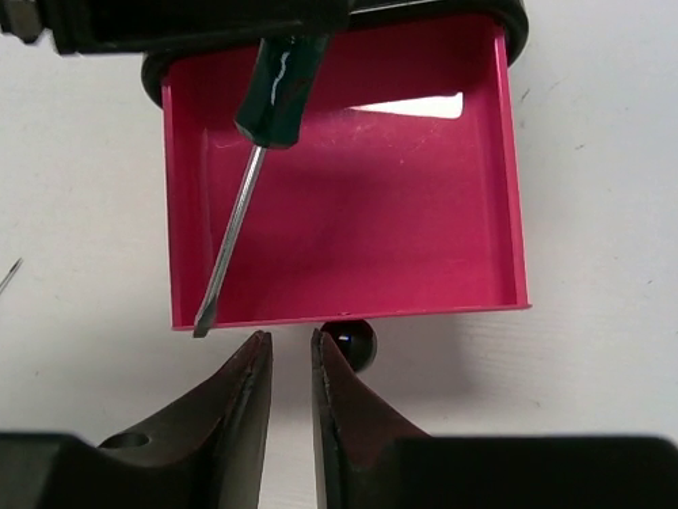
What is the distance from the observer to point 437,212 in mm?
275

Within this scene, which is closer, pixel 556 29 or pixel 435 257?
pixel 435 257

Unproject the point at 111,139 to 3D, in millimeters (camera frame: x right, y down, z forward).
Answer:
(-201, -102, 466)

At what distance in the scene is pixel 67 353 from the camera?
40.1cm

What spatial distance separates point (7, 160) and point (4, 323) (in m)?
0.156

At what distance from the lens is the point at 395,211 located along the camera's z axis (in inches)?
10.94

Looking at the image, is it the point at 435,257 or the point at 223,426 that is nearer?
the point at 223,426

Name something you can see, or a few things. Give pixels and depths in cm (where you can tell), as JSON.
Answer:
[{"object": "knob", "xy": [351, 346]}, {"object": "screwdriver", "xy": [284, 80], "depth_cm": 18.7}, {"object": "pulled-out pink drawer", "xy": [407, 221], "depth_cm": 27.6}]

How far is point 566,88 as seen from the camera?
42.6 cm

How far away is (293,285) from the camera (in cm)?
27.9

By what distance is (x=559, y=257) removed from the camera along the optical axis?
1.248ft

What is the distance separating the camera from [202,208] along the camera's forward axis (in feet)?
0.941

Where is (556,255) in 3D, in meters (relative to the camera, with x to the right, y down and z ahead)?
(0.153, 0.001, 0.381)

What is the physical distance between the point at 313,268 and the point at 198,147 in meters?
0.092

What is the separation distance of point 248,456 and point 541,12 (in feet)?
1.530

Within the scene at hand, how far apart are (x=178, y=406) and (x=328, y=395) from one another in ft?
0.088

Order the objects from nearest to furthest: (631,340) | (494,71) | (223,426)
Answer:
(223,426) < (494,71) < (631,340)

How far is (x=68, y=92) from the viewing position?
19.32 inches
